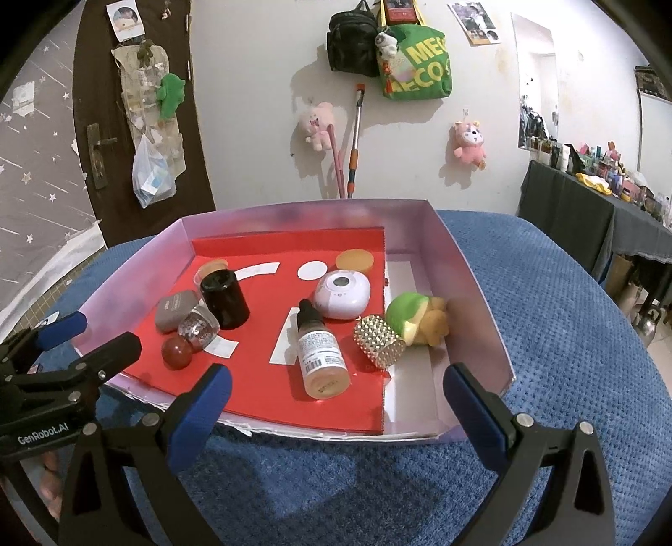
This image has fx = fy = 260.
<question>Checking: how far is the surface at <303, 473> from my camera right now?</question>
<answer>119 millimeters from the camera.</answer>
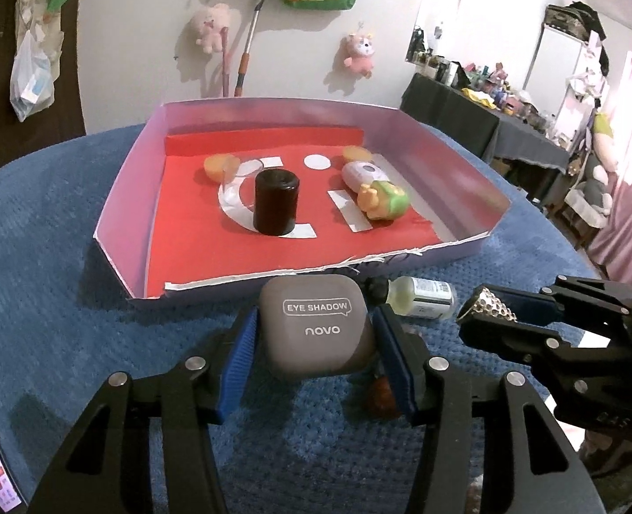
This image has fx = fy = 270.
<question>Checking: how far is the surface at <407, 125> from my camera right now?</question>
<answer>322 millimeters from the camera.</answer>
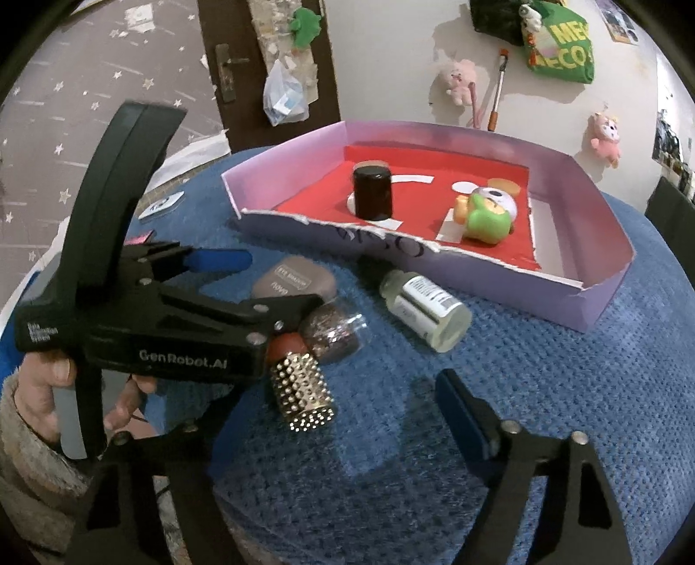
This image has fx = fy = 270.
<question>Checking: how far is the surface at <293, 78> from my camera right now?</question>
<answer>769 millimeters from the camera.</answer>
